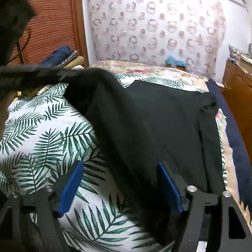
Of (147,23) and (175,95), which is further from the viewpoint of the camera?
(147,23)

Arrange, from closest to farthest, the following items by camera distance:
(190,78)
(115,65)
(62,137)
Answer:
(62,137) → (190,78) → (115,65)

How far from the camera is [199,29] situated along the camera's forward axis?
1289 millimetres

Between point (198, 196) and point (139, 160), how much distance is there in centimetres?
6.2

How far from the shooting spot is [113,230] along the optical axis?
0.346ft

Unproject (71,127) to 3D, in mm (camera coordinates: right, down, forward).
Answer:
(-100, 3, 231)

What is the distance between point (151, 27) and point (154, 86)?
1.869m

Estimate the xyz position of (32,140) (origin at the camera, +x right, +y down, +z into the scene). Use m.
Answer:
(-0.178, 0.027, 0.206)

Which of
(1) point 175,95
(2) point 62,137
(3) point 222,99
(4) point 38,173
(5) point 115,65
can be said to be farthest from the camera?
(5) point 115,65

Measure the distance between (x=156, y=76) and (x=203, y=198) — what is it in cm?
120.2

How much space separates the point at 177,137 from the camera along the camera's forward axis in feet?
0.645

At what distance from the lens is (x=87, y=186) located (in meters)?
0.144

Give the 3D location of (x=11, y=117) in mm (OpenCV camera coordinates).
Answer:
(-333, -27, 274)

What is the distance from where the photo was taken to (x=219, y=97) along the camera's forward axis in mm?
871

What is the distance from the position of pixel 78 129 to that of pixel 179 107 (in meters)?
0.202

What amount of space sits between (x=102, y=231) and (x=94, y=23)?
2503mm

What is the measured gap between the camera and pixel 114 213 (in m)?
0.121

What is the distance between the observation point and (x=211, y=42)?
1.330 m

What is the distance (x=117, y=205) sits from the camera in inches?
5.04

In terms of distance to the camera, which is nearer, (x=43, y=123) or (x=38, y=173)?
(x=38, y=173)

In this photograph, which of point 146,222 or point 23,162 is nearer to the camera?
point 146,222

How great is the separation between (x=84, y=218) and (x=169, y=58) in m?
2.128

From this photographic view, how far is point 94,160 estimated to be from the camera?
17.4cm
